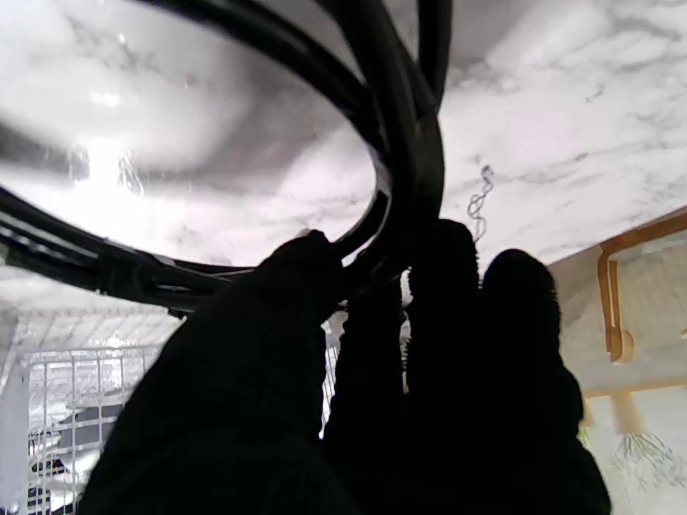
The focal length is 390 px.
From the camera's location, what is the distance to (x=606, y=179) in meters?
0.218

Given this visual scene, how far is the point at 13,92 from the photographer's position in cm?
9.5

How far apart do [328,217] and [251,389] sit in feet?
0.444

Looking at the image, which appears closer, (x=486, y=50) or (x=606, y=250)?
(x=486, y=50)

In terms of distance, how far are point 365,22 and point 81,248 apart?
0.313 ft

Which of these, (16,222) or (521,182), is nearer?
(16,222)

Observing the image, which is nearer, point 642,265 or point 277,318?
point 277,318

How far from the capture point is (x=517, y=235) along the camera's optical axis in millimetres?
285

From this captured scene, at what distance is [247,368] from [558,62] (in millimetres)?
129

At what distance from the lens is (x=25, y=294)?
0.199m

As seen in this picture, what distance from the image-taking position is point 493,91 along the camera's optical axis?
129 mm

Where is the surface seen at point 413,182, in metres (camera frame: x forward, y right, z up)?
(0.096, 0.017, 0.018)

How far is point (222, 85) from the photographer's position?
10.5cm

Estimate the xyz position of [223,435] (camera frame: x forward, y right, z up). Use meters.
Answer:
(0.057, -0.017, -0.026)

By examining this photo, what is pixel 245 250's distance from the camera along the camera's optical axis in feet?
0.679

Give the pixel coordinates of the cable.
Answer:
(407, 144)

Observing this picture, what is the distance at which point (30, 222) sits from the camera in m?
0.106

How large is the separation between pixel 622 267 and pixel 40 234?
62.4 cm
